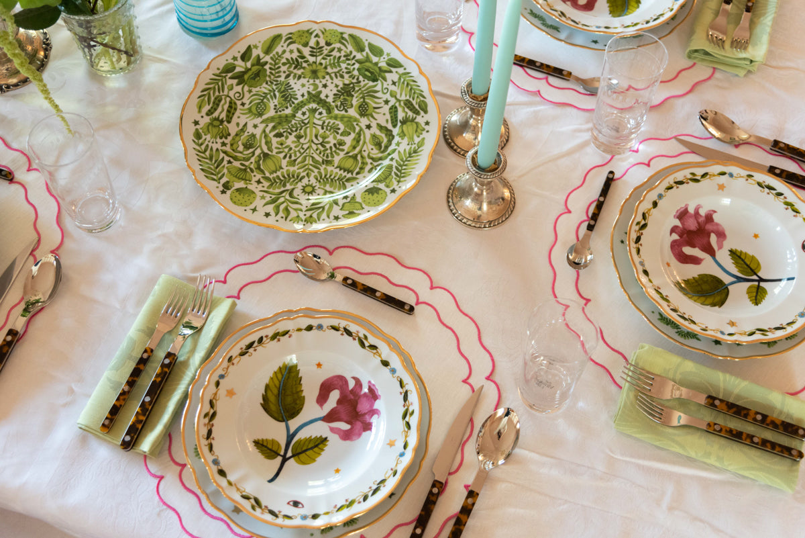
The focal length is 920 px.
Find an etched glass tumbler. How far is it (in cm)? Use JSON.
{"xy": [555, 354], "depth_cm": 94.0}
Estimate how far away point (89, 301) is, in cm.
97.7
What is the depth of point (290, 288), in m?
0.984
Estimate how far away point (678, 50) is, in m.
1.125
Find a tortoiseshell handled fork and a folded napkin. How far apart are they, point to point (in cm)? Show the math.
Tortoiseshell handled fork: pixel (172, 356), depth ~ 92.0 cm
Folded napkin: pixel (173, 381), depth ~ 92.0 cm
Offset across the image ~ 2.4 cm
Depth offset = 92.0 - 92.0 = 0.0 cm
Straight-line distance = sqrt(offset across the image**2 + depth offset**2) = sqrt(2.4**2 + 0.0**2) = 2.4 cm
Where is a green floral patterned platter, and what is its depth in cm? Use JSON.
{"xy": [310, 127], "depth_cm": 106.8}
